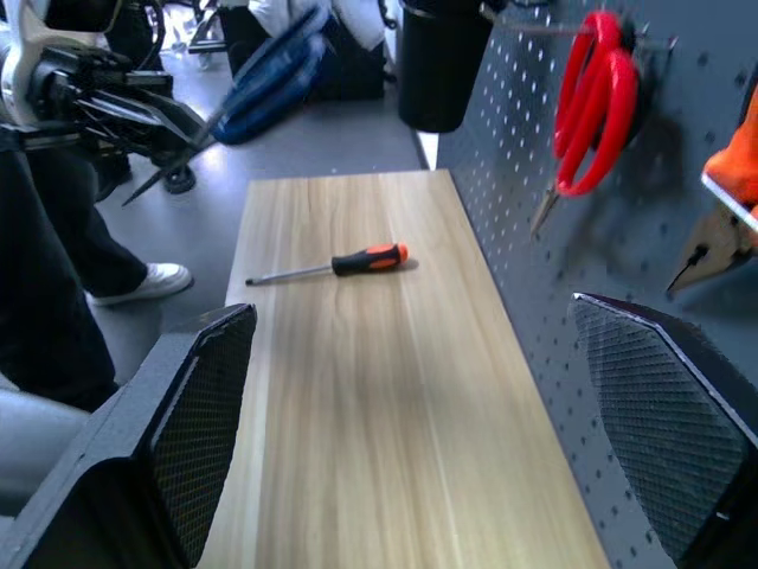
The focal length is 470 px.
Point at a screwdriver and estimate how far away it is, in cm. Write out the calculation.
Location: (380, 257)
Opposite edges: (247, 284), (408, 252)
Size in the image = sqrt((408 - 247)^2 + (284 - 252)^2) = 164 px
Real size: about 18.1 cm
Distance from the camera = focal length * real size / size in the image = 470 * 18.1 / 164 = 51.9 cm
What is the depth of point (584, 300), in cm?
10.1
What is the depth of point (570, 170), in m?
0.257
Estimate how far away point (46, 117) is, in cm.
30.4
